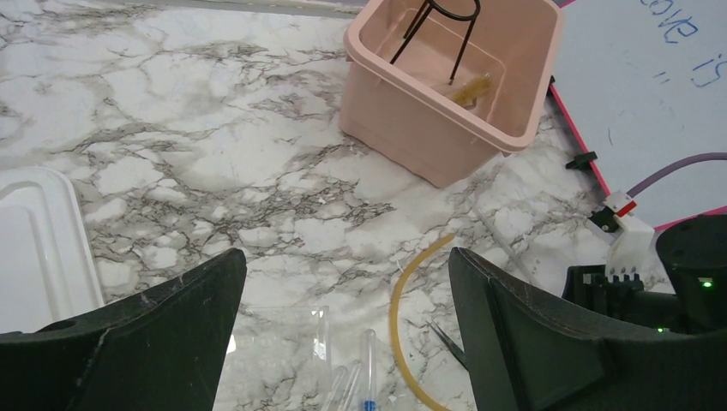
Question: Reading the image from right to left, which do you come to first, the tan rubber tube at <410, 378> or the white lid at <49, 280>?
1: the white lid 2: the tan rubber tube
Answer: 2: the tan rubber tube

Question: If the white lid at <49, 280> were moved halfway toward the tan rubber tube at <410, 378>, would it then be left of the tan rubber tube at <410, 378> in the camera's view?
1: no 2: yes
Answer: 2: yes

